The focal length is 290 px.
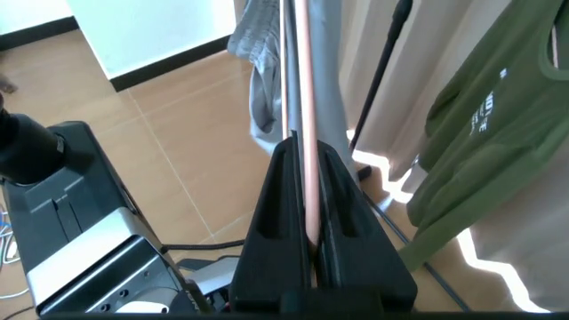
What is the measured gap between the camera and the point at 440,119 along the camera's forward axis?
0.759 metres

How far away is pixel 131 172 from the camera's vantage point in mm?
1335

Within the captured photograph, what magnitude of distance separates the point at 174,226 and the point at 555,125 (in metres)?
1.189

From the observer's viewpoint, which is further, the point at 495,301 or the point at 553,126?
the point at 495,301

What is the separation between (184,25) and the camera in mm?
1636

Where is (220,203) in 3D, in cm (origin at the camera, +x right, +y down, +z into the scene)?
(-26.1, 17.9, 122.4)

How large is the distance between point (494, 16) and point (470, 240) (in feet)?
2.353

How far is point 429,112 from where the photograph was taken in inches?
31.88

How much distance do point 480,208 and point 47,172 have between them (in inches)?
25.24

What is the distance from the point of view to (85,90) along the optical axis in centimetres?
162.0

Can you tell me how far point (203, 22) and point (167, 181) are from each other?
97.4cm

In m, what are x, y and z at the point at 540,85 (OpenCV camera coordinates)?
(0.335, -0.097, 0.371)

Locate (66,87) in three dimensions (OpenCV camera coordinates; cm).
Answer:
(-124.8, -42.2, 164.7)

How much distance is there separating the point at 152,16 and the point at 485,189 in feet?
5.565

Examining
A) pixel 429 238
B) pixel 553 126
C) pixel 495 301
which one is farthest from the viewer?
pixel 495 301

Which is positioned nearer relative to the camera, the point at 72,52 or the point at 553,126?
the point at 553,126

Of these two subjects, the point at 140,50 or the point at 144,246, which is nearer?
the point at 144,246

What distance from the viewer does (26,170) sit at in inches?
15.72

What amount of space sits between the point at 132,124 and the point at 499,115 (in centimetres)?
151.3

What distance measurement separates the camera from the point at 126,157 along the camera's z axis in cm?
137.4

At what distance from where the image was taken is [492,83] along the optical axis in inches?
21.05

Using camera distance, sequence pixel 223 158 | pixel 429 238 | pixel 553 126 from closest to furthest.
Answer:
pixel 553 126 < pixel 429 238 < pixel 223 158

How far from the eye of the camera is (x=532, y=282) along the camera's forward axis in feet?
2.929
